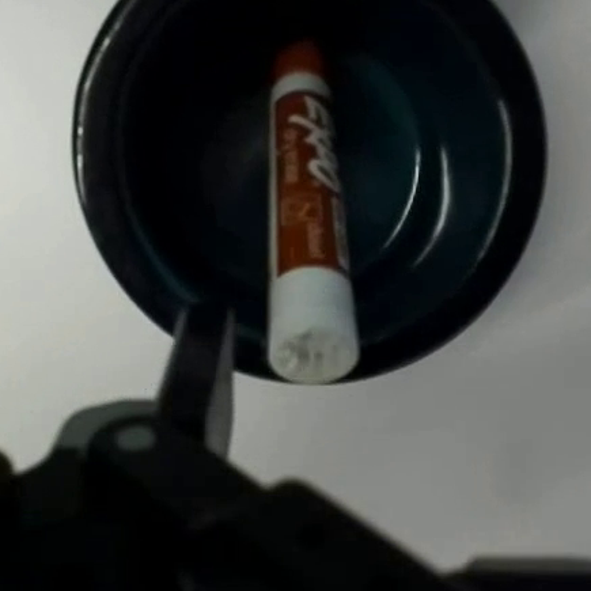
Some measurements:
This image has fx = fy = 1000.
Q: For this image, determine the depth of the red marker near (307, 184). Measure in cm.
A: 21 centimetres.
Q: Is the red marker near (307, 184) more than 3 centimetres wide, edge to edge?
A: No.
